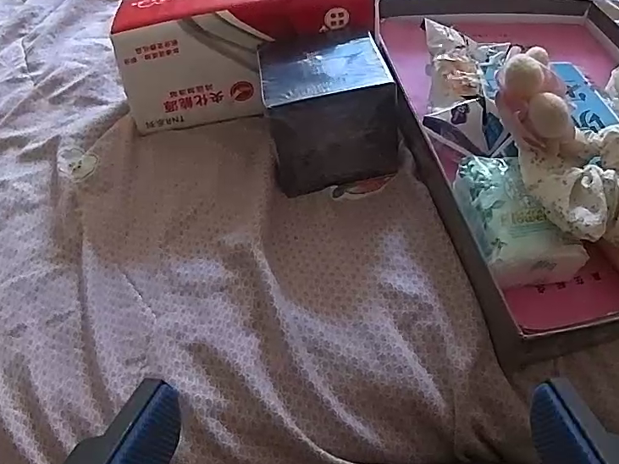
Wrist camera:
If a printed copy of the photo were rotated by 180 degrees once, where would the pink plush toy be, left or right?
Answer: Left.
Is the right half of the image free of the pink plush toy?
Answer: No.
